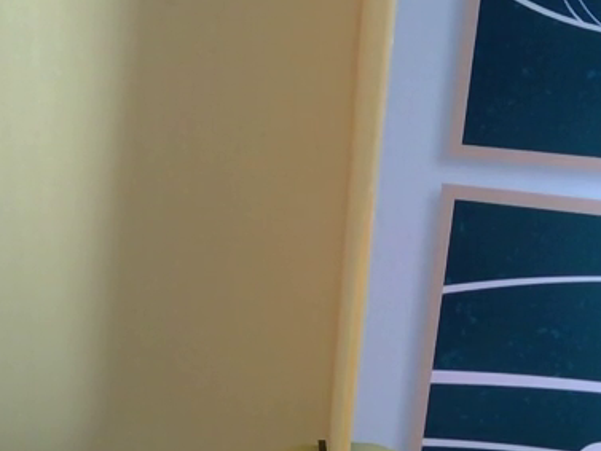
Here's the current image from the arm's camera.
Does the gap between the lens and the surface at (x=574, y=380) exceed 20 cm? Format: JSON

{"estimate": true}

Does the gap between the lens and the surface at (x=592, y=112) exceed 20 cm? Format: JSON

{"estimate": true}

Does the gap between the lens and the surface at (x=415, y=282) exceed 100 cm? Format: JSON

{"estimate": false}

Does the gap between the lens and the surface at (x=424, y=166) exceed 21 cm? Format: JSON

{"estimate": true}

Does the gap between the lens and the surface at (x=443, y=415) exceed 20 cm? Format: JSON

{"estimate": true}

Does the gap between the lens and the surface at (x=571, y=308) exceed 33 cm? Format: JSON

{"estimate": true}

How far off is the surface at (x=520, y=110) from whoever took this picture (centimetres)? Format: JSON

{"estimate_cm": 48.4}

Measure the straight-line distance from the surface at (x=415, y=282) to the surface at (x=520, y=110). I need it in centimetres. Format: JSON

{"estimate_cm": 15.7}

